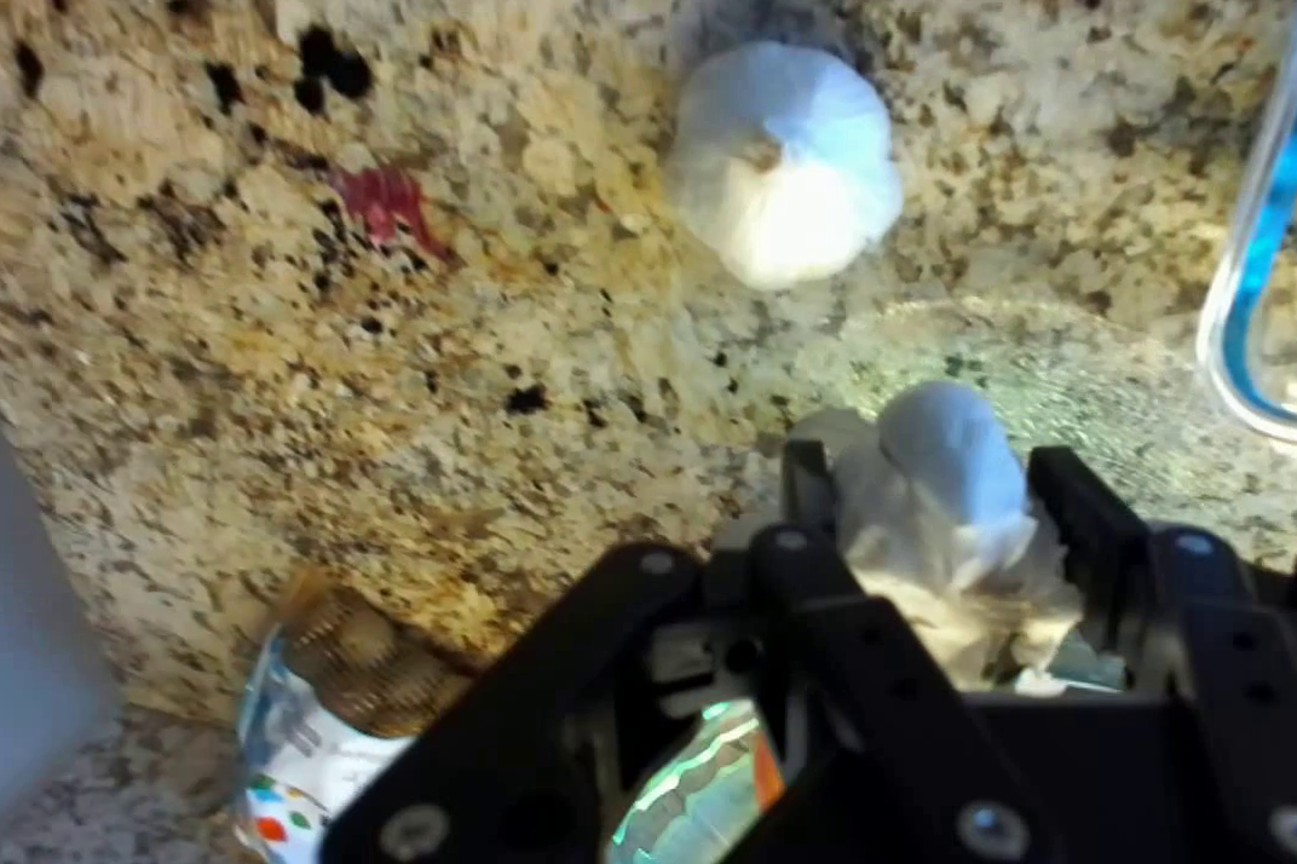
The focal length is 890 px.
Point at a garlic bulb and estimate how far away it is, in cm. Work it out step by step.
Pixel: (782, 172)
Endpoints: (748, 45), (812, 278)
Size in pixels = √((812 - 748)² + (278 - 45)²) = 242 px
True size ≈ 6.0 cm
Depth = focal length × true size / size in pixels = 890 × 6.0 / 242 = 22.1 cm
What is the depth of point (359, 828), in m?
0.077
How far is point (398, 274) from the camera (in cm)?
29.8
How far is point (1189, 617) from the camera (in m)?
0.102
